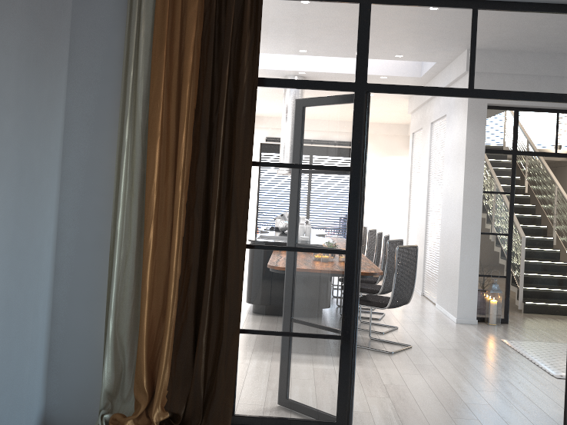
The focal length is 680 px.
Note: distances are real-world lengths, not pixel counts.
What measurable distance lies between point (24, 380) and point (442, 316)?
621cm

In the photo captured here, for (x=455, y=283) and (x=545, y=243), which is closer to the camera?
(x=455, y=283)

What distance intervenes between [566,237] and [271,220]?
25.2ft

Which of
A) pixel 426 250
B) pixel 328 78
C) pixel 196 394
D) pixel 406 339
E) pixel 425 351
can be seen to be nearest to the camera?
pixel 196 394

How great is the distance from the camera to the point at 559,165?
1453 cm

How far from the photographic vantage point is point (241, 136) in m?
3.85

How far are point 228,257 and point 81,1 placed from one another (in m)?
1.76

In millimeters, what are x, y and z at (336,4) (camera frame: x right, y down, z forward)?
(332, -1291, 4184)

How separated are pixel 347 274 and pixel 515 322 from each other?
5264mm

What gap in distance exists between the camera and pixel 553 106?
830 centimetres

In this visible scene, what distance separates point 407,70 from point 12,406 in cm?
294

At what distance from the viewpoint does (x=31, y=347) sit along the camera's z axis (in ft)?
12.3

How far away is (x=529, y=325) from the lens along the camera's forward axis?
8.55 metres

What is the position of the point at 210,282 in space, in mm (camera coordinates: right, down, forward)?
(-409, 392, 3855)

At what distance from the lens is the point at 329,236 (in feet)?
13.8

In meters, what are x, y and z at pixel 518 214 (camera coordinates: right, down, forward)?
(3.95, 0.02, 11.51)

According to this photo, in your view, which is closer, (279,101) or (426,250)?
(279,101)

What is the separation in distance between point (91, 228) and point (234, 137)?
102cm

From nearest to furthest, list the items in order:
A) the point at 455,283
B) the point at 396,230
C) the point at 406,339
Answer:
the point at 406,339 < the point at 455,283 < the point at 396,230

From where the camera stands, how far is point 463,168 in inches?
330

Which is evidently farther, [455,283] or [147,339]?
[455,283]

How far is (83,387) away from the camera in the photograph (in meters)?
4.05

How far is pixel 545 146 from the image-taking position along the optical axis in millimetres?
8509
